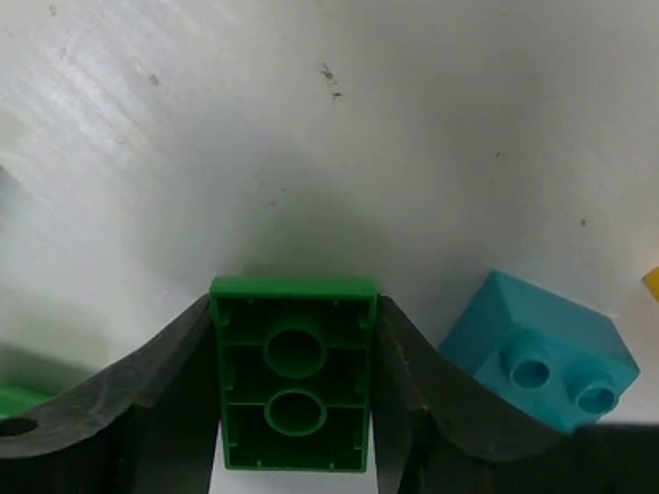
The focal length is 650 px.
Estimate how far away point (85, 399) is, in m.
0.09
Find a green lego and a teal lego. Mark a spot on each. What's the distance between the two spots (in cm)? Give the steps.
Green lego: at (294, 337), depth ≈ 14.3 cm
Teal lego: at (544, 351), depth ≈ 12.9 cm
Gap in the image plane ≈ 5.0 cm
Depth gap = 14.3 - 12.9 = 1.4 cm
Straight-line distance = √(gap in the image plane² + depth gap²) = √(5.0² + 1.4²) = 5.2 cm
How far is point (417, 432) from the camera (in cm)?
7.7
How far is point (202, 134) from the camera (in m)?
0.13
